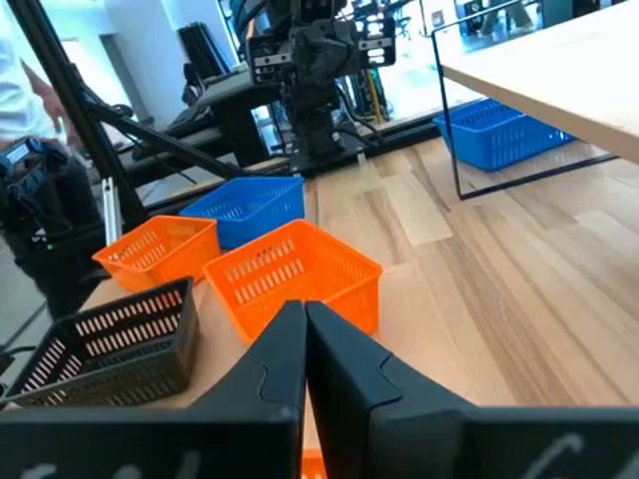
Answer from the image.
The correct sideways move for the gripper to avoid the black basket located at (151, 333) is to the right.
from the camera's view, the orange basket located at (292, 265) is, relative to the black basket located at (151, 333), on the right.
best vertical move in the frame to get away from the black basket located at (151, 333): up
